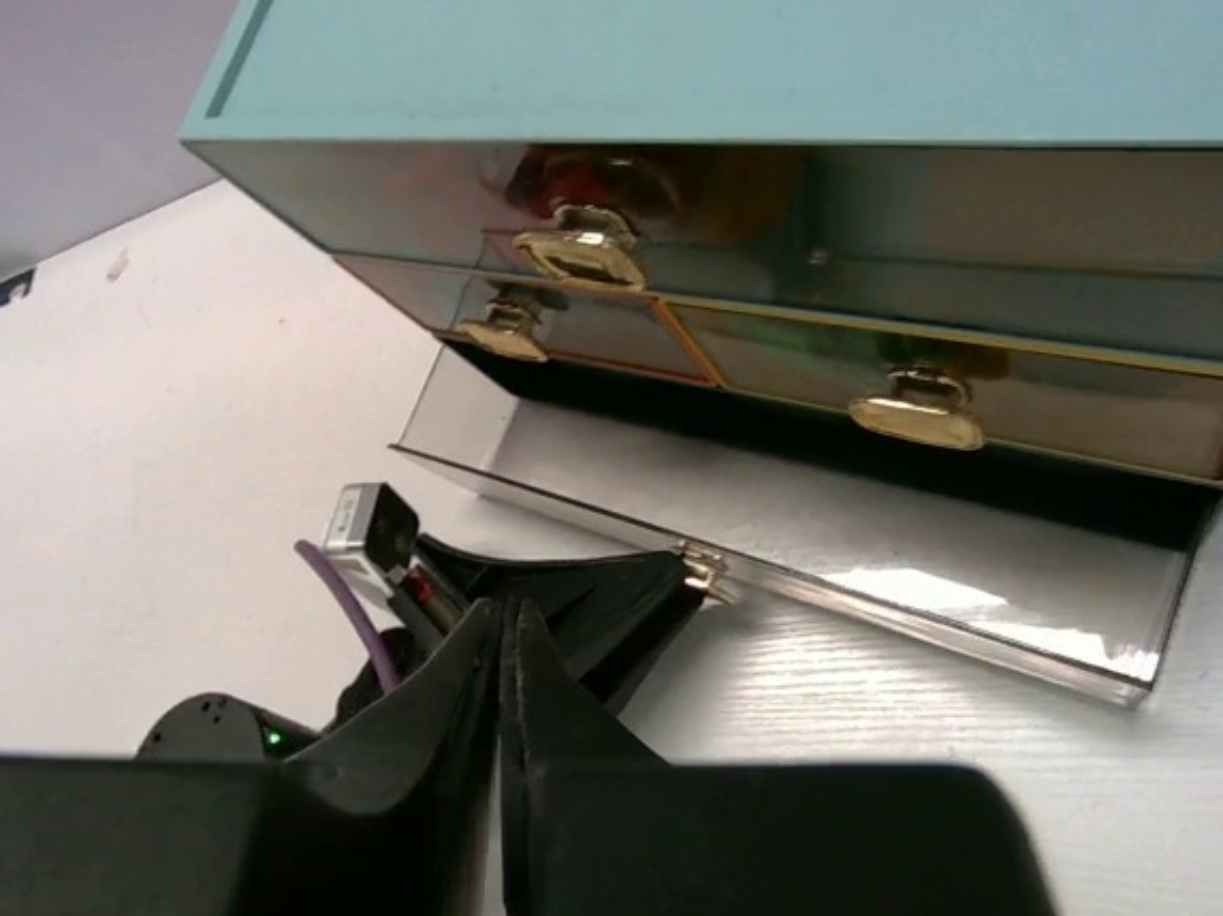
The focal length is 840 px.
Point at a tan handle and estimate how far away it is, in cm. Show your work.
Position in the image: (920, 411)
Endpoints: (914, 440), (927, 368)
Size in the image = sqrt((927 - 914)**2 + (440 - 368)**2) = 73 px
Physical size ~ 2.3 cm
Distance = focal length * physical size / size in the image = 840 * 2.3 / 73 = 26.5 cm
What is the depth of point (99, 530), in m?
0.671
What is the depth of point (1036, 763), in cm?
31.1
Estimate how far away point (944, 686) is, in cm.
33.4
